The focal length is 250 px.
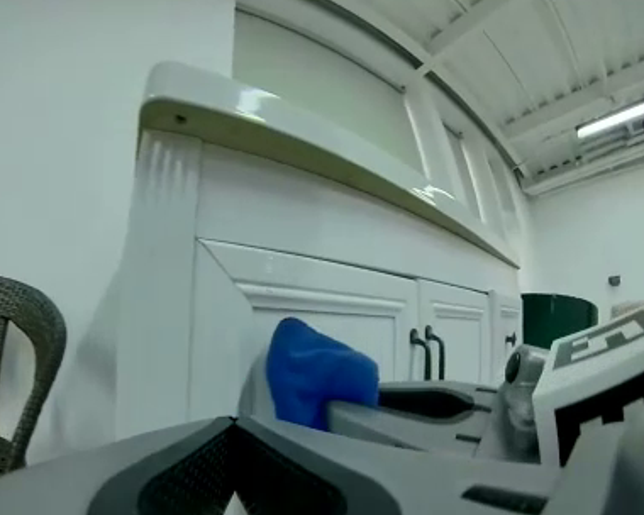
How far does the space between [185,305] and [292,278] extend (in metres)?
0.10

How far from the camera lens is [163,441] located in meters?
0.06

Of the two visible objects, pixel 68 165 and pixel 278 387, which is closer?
pixel 278 387

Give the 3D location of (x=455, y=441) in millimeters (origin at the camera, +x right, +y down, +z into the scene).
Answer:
(70, 84, 107)

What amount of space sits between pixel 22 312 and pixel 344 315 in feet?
1.78

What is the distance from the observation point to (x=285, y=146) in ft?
0.75

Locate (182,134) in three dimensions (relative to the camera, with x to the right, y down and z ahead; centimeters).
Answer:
(-10.9, -10.8, 18.5)

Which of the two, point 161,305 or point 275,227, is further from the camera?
point 275,227

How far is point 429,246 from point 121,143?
806 millimetres

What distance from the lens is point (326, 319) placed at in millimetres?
245

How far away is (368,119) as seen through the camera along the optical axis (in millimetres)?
1714

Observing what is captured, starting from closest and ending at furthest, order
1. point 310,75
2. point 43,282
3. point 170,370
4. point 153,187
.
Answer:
point 170,370, point 153,187, point 43,282, point 310,75

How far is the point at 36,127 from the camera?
1.346ft

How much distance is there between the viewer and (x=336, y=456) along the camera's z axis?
2.89 inches

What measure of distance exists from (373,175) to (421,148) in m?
2.09

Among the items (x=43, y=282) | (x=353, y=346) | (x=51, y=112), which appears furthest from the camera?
(x=51, y=112)

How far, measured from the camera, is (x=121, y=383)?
0.382ft

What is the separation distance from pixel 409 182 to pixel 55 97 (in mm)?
992

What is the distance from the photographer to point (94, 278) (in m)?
0.45

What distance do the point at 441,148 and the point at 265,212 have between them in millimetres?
2157

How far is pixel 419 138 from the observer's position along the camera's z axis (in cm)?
210.4

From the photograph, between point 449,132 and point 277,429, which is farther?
point 449,132

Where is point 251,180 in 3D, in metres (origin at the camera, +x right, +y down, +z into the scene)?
(-0.059, -0.070, 0.220)
